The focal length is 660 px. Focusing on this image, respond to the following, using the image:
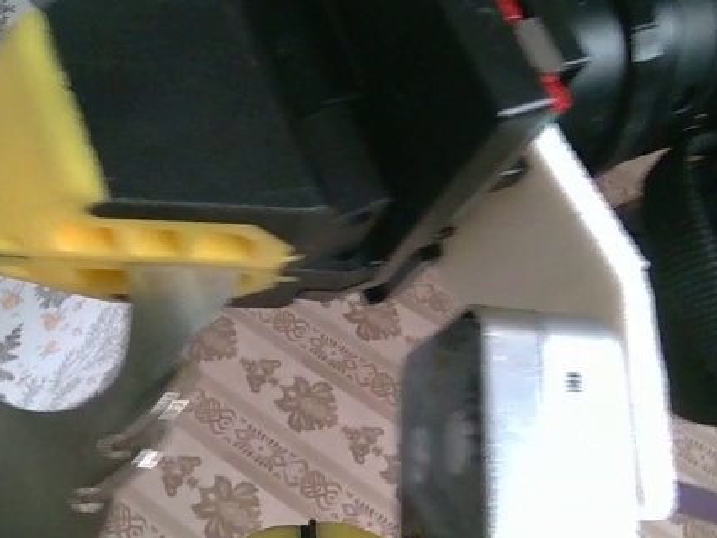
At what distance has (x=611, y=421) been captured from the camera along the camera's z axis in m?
0.102

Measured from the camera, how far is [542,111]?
0.092m

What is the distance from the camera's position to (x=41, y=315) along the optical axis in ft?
1.495

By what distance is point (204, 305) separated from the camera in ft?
0.399

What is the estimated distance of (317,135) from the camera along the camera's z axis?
0.373 feet

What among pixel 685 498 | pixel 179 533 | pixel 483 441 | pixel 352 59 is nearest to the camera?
pixel 483 441

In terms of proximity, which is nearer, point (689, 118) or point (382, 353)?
point (689, 118)

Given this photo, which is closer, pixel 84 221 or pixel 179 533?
pixel 84 221

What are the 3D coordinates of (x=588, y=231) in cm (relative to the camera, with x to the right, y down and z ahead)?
(3.7, -0.6, 11.1)

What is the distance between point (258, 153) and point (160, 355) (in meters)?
0.041

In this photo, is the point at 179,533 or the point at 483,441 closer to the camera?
the point at 483,441

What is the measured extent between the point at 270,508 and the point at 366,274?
558 millimetres

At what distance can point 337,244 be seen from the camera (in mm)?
124

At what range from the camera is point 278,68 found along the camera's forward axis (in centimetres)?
11.6

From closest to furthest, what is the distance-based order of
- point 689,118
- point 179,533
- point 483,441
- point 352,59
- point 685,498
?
1. point 483,441
2. point 352,59
3. point 689,118
4. point 179,533
5. point 685,498

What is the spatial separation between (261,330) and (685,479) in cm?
49.7

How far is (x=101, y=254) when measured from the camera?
0.369 feet

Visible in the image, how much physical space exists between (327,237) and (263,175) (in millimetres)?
20

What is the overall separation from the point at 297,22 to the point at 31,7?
0.264m

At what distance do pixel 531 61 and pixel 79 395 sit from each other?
0.571 meters

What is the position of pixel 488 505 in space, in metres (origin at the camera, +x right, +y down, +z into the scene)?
(0.018, 0.033, 0.092)

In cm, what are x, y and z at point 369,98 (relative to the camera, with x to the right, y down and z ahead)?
(0.2, -2.9, 11.6)

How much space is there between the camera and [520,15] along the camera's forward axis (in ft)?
0.330
